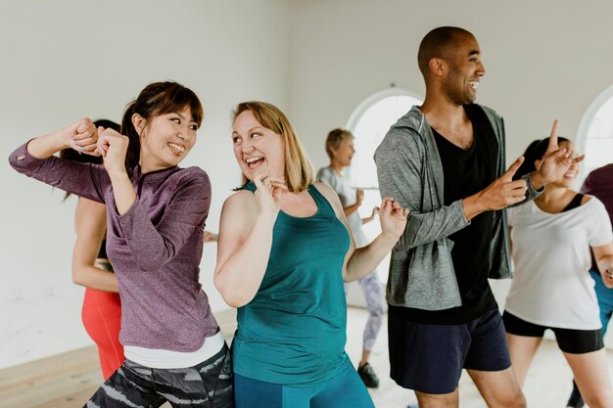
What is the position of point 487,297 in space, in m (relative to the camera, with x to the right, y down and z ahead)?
(0.60, 0.31, 1.87)

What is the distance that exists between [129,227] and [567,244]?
1966 millimetres

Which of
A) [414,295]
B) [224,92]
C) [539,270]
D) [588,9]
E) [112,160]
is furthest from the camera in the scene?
[224,92]

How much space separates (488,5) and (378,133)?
1651mm

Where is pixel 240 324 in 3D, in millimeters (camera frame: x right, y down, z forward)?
(-173, 314, 1476)

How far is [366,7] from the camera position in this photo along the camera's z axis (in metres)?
5.96

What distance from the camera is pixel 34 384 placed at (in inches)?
145

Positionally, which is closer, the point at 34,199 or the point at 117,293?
the point at 117,293

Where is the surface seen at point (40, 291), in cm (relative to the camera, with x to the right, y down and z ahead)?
(-197, 65, 419)

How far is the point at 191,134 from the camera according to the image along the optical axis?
161 centimetres

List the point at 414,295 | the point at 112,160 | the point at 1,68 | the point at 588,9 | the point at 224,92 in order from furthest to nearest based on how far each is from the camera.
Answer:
1. the point at 224,92
2. the point at 588,9
3. the point at 1,68
4. the point at 414,295
5. the point at 112,160

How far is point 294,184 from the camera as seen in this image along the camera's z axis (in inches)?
63.2

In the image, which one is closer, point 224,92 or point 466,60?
point 466,60

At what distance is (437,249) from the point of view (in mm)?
1799

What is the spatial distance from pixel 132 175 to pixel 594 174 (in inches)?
101

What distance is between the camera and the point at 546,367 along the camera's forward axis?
4148 millimetres

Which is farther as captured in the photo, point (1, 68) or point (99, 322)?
point (1, 68)

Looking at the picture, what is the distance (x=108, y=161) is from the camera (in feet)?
4.16

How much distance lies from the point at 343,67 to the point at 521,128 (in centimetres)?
208

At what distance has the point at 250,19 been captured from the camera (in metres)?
6.04

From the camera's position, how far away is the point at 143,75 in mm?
4875

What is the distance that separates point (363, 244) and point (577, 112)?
2.11 m

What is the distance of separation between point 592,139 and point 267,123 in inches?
164
